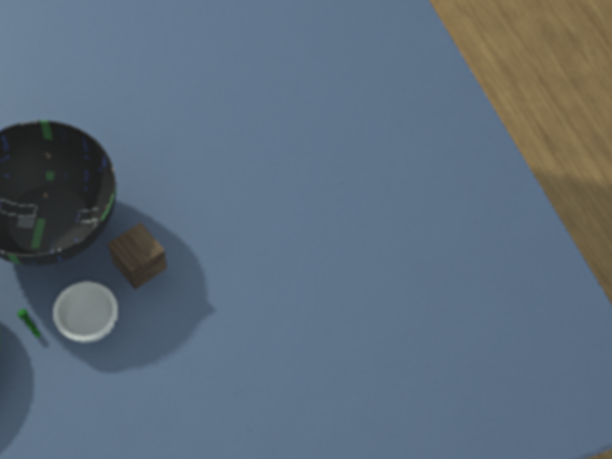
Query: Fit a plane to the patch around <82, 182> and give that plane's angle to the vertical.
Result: 47°
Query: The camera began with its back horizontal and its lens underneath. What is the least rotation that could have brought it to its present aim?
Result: 30°
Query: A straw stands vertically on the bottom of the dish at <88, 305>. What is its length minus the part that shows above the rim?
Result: 0.016 m
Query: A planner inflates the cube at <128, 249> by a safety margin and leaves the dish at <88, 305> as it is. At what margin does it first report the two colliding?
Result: 0.021 m
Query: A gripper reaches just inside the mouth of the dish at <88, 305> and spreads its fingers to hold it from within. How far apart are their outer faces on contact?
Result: 0.047 m
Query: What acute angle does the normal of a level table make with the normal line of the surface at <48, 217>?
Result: 0°
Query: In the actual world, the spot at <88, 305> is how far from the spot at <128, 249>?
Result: 0.063 m
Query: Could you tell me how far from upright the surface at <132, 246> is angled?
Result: 90°
